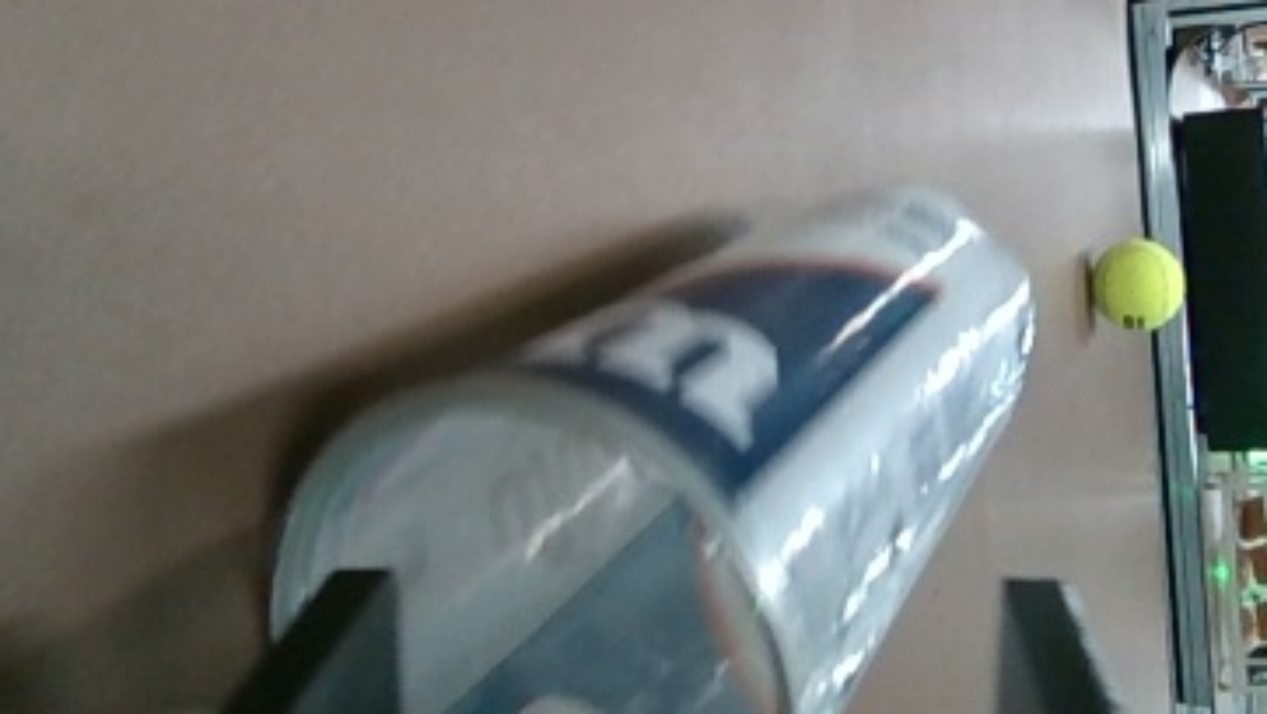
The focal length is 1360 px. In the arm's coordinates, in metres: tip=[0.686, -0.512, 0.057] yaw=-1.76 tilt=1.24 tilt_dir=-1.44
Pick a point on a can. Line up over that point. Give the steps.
Can: pixel (659, 526)
Where the gripper would land: (278, 660)
Offset right in the image ~ 0.029 m
Offset up in the image ~ 0.016 m
Image right, in the arm's axes = (cos(yaw), sin(yaw)) = (cos(-1.76), sin(-1.76)) = (-0.188, -0.982)
Image up, in the arm's axes = (-sin(yaw), cos(yaw)) = (0.982, -0.188)
Move = offset right * image right + offset up * image up = 0.029 * (-0.188, -0.982) + 0.016 * (0.982, -0.188) = (0.010, -0.031) m
New position = tip + move = (0.686, -0.512) + (0.010, -0.031) = (0.696, -0.543) m
Distance to move = sqrt(0.010**2 + (-0.031)**2) = 0.033 m
Lined up to begin with (within 0.02 m)? 0.033 >= 0.02, so no
